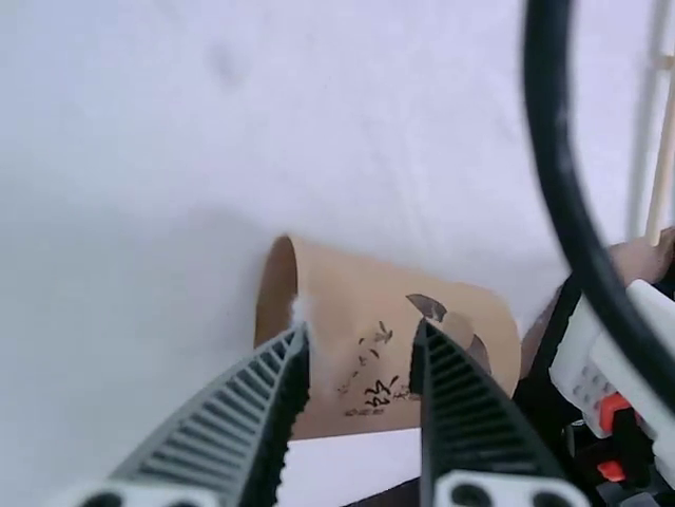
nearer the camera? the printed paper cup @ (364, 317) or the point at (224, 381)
The point at (224, 381) is closer to the camera.
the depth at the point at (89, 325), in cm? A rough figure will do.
Its depth is about 19 centimetres.
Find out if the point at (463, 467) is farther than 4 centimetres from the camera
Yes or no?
yes
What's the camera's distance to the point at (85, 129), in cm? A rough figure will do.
Maybe 15 centimetres.
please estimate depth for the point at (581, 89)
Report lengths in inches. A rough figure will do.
The camera is 7 inches from the point at (581, 89).
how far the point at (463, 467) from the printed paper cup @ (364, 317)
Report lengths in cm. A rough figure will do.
About 6 centimetres apart.
